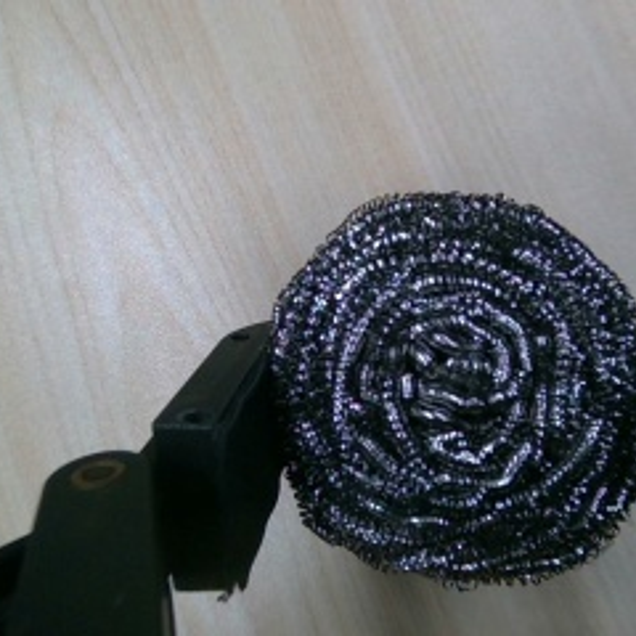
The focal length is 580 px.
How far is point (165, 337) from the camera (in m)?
0.13
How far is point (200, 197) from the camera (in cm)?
12.8
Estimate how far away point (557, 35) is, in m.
0.13
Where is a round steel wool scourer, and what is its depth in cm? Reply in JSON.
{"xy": [454, 345], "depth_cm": 8.0}
